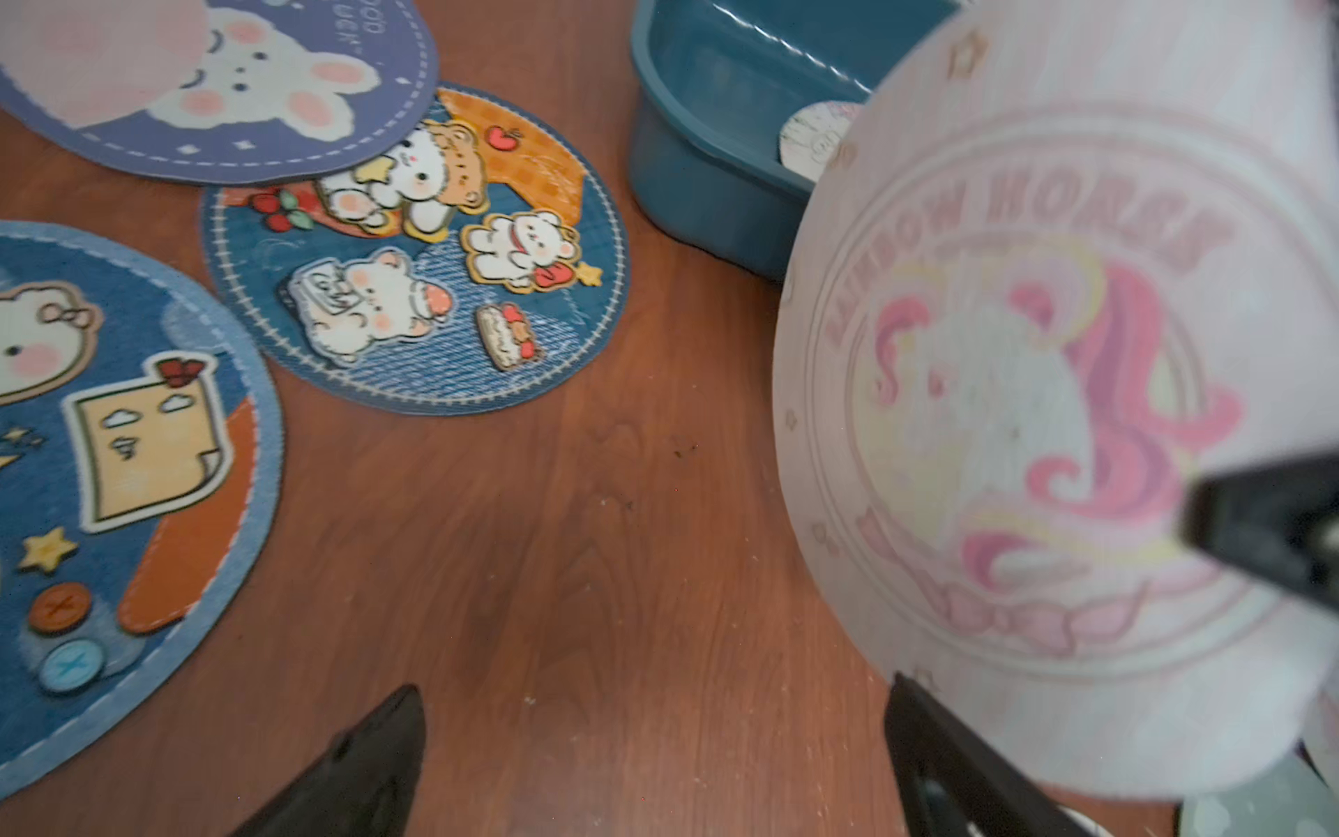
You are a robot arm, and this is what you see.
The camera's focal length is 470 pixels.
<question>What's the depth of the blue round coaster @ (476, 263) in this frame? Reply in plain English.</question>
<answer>Depth: 21.9 cm.</answer>
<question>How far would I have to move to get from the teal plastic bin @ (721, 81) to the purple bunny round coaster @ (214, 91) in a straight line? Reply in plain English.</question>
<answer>Best guess: 27.7 cm.</answer>
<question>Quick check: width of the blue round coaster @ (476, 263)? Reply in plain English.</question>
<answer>I'd put it at 17.2 cm.</answer>
